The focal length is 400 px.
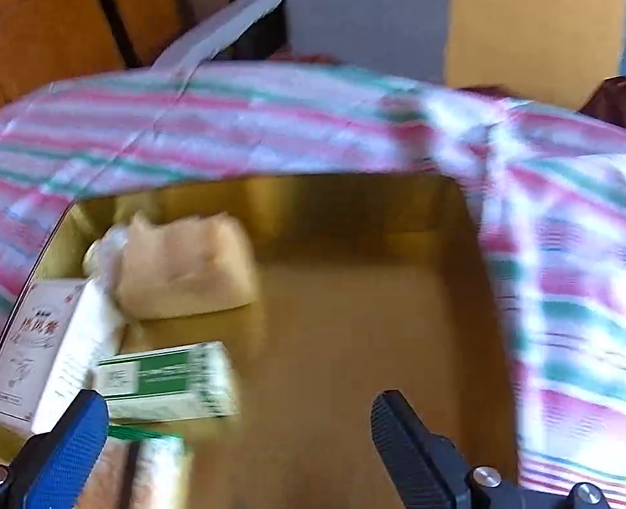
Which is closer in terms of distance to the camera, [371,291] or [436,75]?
[371,291]

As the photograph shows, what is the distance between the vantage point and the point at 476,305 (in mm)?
212

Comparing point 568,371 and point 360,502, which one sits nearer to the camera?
point 360,502

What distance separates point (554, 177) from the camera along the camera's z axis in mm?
296

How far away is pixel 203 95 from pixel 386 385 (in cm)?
36.2

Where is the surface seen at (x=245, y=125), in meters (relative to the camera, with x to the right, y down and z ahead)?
(-0.062, -0.127, 0.374)

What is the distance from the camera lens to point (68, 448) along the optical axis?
0.074 metres

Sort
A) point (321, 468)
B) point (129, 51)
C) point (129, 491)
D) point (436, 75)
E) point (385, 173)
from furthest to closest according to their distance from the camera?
point (129, 51) > point (436, 75) > point (385, 173) > point (321, 468) > point (129, 491)

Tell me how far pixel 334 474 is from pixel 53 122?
0.562 metres

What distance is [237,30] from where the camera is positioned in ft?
2.218

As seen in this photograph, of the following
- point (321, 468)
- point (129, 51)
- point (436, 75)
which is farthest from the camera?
point (129, 51)

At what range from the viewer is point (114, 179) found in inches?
13.74

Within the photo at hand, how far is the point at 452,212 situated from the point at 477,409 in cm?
11.9

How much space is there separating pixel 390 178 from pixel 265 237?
0.098 metres

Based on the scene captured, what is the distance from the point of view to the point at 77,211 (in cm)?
25.8

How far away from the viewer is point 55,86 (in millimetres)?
543

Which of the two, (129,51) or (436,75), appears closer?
(436,75)

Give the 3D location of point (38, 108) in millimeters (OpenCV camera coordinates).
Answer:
(-431, -252, 509)

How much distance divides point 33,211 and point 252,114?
251 mm

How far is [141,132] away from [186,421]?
12.75 inches

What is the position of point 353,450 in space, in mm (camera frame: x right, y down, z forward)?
(24, 100, 189)

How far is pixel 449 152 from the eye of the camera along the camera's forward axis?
1.000 feet

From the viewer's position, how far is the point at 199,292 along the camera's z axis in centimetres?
22.5
